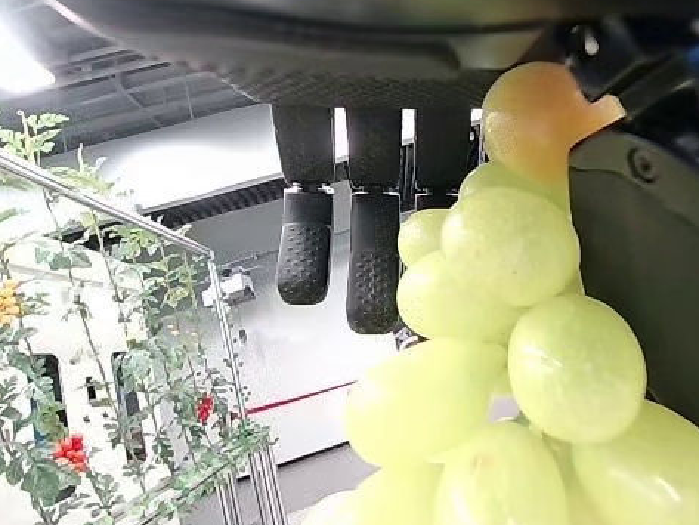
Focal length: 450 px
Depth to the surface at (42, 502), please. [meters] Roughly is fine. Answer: 1.13 m
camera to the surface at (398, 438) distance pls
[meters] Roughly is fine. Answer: 0.08 m
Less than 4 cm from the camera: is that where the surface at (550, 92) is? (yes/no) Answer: No
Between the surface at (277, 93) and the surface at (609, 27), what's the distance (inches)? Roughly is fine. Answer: 2 in
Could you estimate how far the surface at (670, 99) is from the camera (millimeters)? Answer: 52 mm
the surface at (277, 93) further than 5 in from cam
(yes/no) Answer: No
